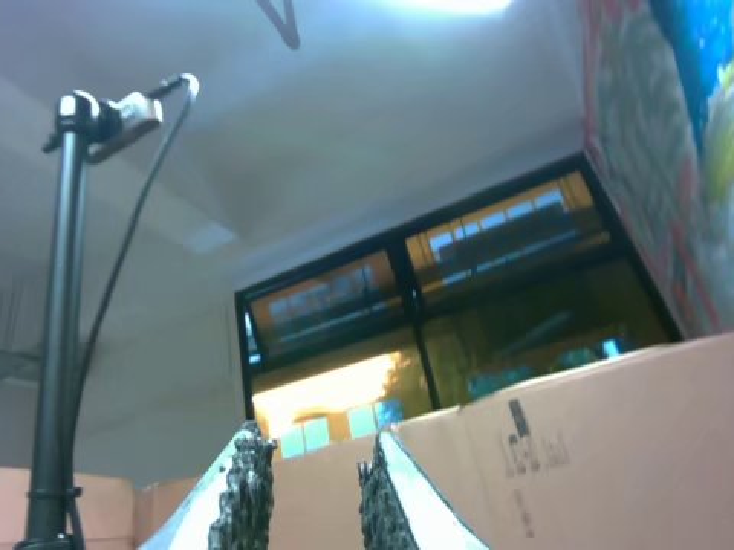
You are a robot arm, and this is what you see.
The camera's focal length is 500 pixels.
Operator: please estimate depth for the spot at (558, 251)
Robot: 3.18 m
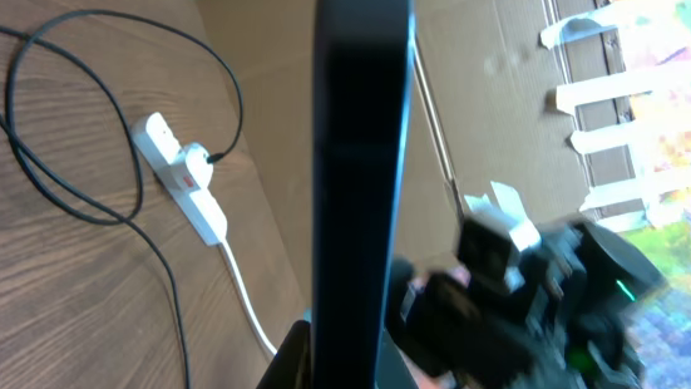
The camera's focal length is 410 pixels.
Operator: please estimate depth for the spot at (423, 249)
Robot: 1.02 m
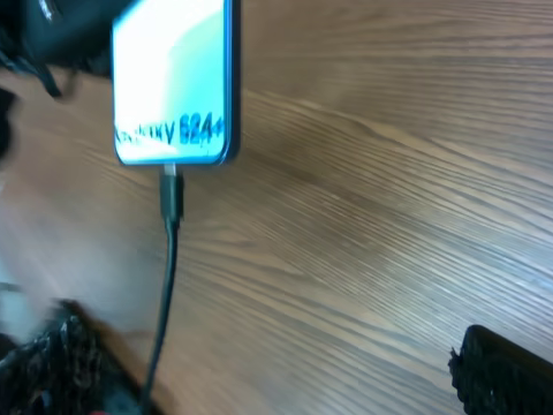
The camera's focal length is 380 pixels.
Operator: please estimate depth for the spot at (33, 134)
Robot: 0.74 m
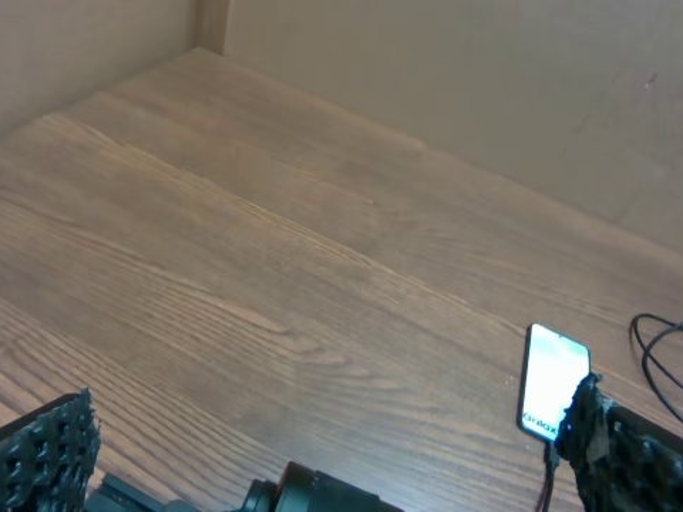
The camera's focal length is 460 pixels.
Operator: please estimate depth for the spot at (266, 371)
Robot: 0.44 m
